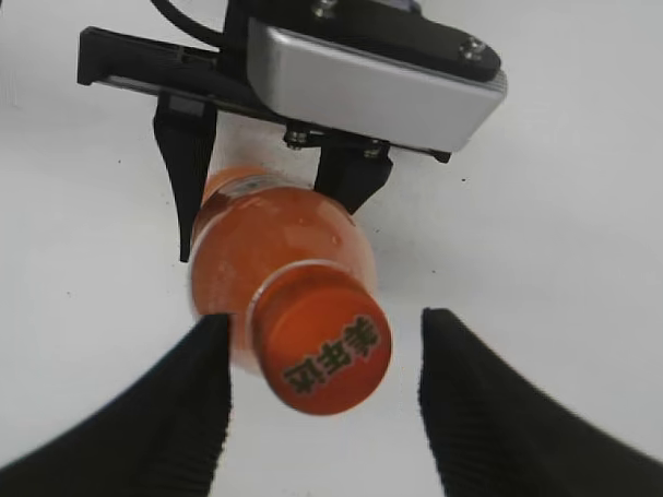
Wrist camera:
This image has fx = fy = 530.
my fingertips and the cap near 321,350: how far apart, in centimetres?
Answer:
1.0cm
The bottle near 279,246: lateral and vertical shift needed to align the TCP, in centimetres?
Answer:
1.2cm to the left, 1.5cm up
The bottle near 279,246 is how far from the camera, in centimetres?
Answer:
13.8cm
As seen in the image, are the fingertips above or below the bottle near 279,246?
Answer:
below
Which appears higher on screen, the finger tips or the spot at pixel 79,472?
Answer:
the finger tips
